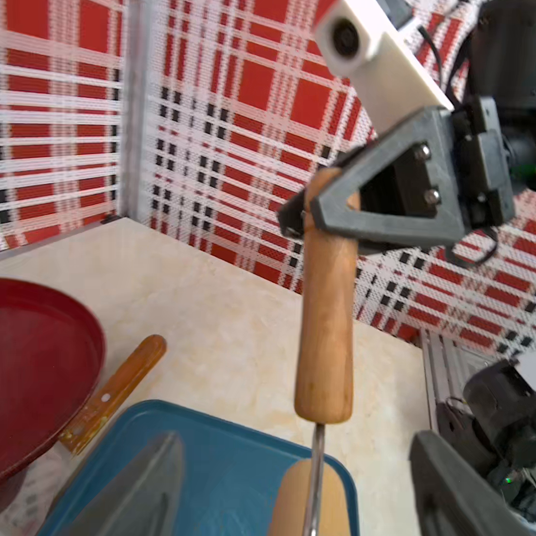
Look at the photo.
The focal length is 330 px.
side-to-side offset of the blue tray at pixel column 240, row 461 from fingertips
In inches, please. Just the number. Count left as positive.
=> 2.2
How far is the blue tray at pixel column 240, row 461 beyond where the jaws currently end, along the gripper axis, in inches? Just the number.
=> 6.6
How far vertically does the blue tray at pixel column 240, row 461 sit from the gripper's forward line, in the gripper's own frame, in inches? Just the number. Use signs: + is down.
=> 10.0
